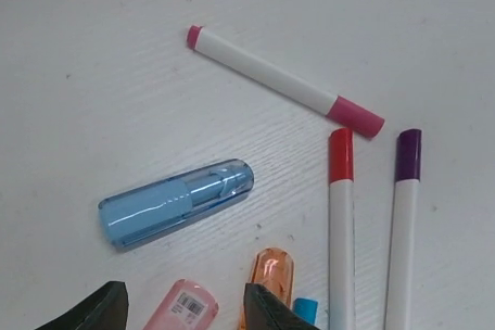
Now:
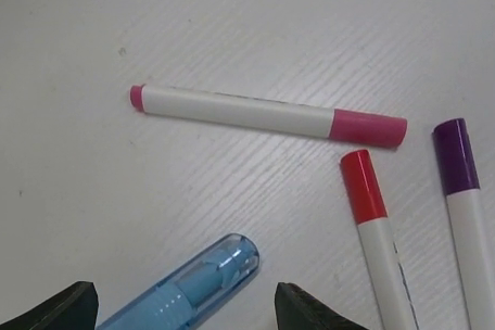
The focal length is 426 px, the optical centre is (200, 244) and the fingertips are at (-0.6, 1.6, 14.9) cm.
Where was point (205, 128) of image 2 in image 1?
[237, 78]
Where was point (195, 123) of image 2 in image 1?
[231, 71]
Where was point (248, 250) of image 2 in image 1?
[248, 174]
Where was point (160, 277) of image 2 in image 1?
[171, 174]
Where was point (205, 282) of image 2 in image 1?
[208, 189]
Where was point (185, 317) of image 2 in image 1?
[185, 210]
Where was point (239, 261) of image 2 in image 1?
[239, 180]
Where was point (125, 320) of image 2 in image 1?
[135, 198]
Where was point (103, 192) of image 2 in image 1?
[141, 99]
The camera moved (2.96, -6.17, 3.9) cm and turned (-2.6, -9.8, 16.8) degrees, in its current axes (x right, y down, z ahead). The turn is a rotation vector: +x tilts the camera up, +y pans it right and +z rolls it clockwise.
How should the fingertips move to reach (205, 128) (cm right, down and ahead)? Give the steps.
Same point in image 1: (237, 78)
Lens distortion: small
Without the rotation = (237, 78) rotated by (2.6, 9.8, -16.8) degrees = (257, 37)
Parallax in y = 37 − 128 = -91 px
Pixels from centre = 37 − 244 = -207 px
Depth = (focal length × move down − pixels from centre × move ahead) ÷ parallax = (426 × (-6.17) − (-207) × 3.9) ÷ (-91) = (-2628.42 − (-807.3)) ÷ (-91) = -1821.12 ÷ (-91) = 20.0 cm
Right of the camera = (x − centre x) × depth ÷ focal length = (205 − 200) × 20.0 ÷ 426 = 0.2 cm
Down from the camera = (y − centre y) × depth ÷ focal length = (128 − 244) × 20.0 ÷ 426 = -5.4 cm
From the fingertips = (right, down, depth) − fingertips = (0.2, -5.4, 20.0) − (-0.6, 1.6, 14.9) = (0.8, -7.0, 5.1) cm
Would the fingertips close on that exact spot? no
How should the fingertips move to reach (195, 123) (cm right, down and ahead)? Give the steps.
Same point in image 1: (231, 71)
Lens distortion: small
Without the rotation = (231, 71) rotated by (2.6, 9.8, -16.8) degrees = (249, 33)
Parallax in y = 33 − 123 = -90 px
Pixels from centre = 33 − 244 = -211 px
Depth = (focal length × move down − pixels from centre × move ahead) ÷ parallax = (426 × (-6.17) − (-211) × 3.9) ÷ (-90) = (-2628.42 − (-822.9)) ÷ (-90) = -1805.52 ÷ (-90) = 20.1 cm
Right of the camera = (x − centre x) × depth ÷ focal length = (195 − 200) × 20.1 ÷ 426 = -0.2 cm
Down from the camera = (y − centre y) × depth ÷ focal length = (123 − 244) × 20.1 ÷ 426 = -5.7 cm
From the fingertips = (right, down, depth) − fingertips = (-0.2, -5.7, 20.1) − (-0.6, 1.6, 14.9) = (0.4, -7.3, 5.2) cm
Would the fingertips close on that exact spot? no
